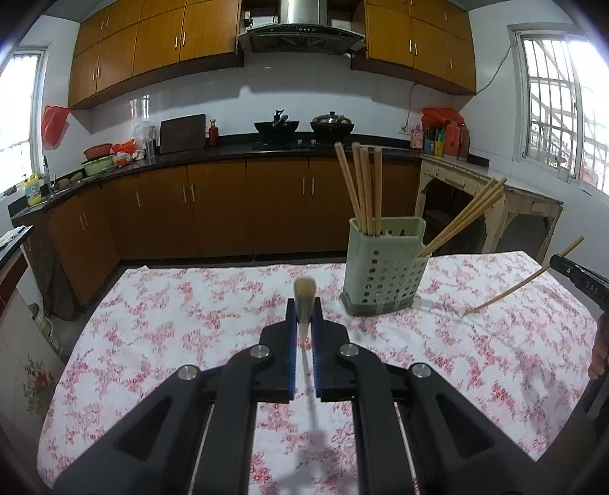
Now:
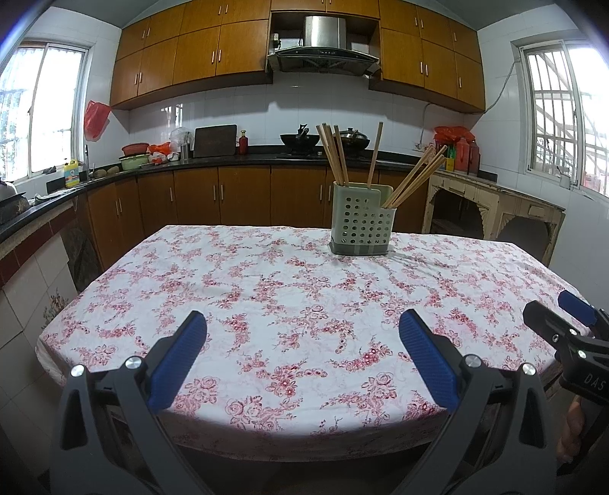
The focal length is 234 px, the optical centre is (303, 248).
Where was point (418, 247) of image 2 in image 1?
[442, 282]
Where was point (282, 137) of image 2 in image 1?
[257, 125]
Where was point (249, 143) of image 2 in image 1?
[220, 133]
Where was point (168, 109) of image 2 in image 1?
[131, 102]
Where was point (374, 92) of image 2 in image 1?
[356, 72]
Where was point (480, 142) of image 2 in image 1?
[470, 125]
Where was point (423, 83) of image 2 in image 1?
[411, 62]
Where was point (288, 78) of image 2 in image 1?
[261, 59]
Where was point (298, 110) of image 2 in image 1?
[273, 93]
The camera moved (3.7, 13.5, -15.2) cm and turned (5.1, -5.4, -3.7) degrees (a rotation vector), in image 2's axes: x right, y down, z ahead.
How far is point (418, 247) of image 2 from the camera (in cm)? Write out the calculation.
Match in image 1: (442, 282)
Lens distortion: too large to triangulate
Depth ≈ 54.9 cm
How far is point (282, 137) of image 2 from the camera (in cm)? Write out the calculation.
Match in image 1: (257, 125)
Lens distortion: too large to triangulate
Depth ≈ 165.0 cm
